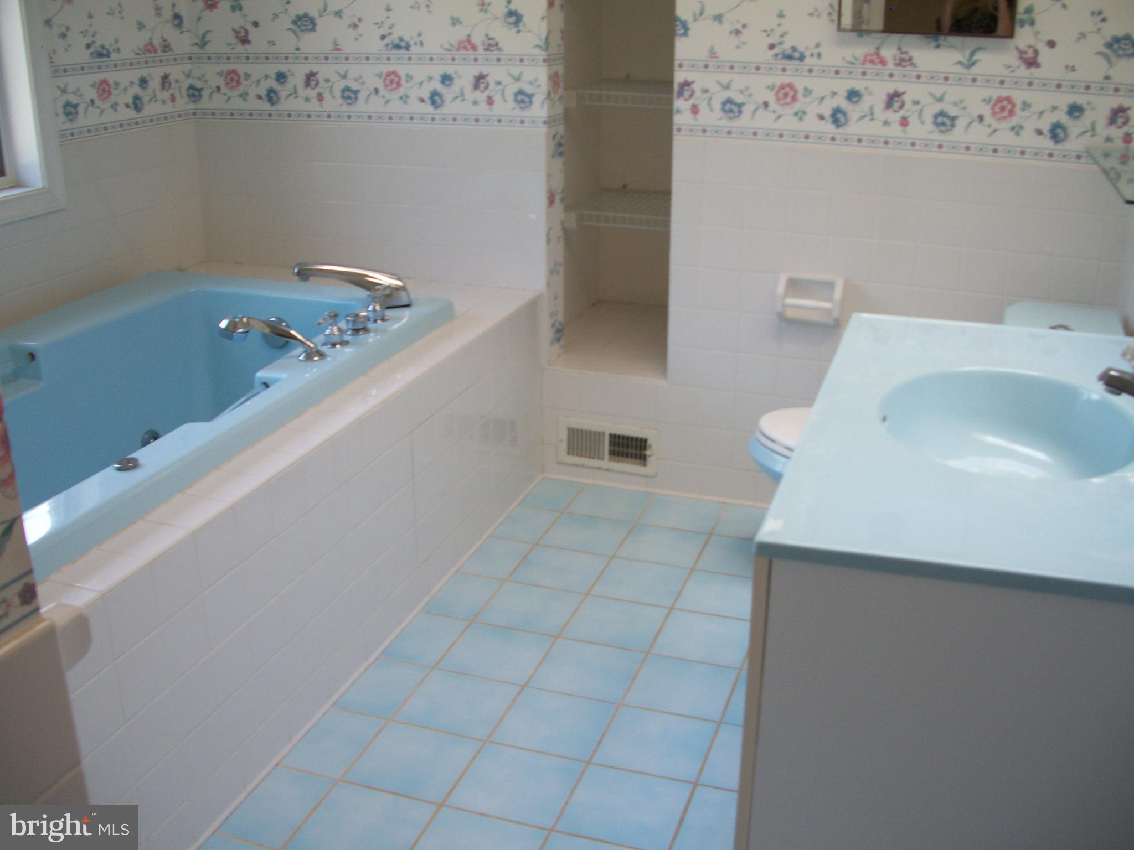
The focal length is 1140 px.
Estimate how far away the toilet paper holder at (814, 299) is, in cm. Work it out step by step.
Endpoints: (777, 299), (842, 299)
Actual size ≈ 16.1 cm
Size in the image = 842 - 777 = 65 px
Distance from the camera = focal length * actual size / size in the image = 1140 * 16.1 / 65 = 282.4 cm
